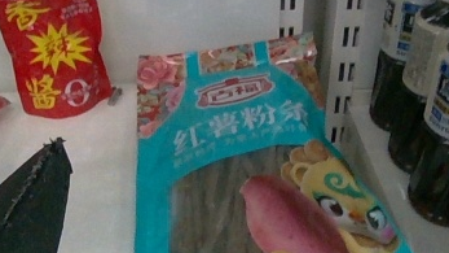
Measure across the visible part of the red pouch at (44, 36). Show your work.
Real size ≈ 9.5 cm
Opposite edges: (8, 48), (100, 19)
Size in the image = sqrt((100 - 8)^2 + (48 - 19)^2) = 96 px
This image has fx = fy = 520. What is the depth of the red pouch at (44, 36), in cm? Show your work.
Distance from the camera = focal length * real size / size in the image = 520 * 9.5 / 96 = 51.5 cm
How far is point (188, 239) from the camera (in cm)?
37.8
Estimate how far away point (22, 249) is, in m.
0.079
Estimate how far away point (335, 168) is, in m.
0.423
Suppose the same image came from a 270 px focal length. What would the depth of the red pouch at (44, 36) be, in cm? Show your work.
Distance from the camera = focal length * real size / size in the image = 270 * 9.5 / 96 = 26.7 cm
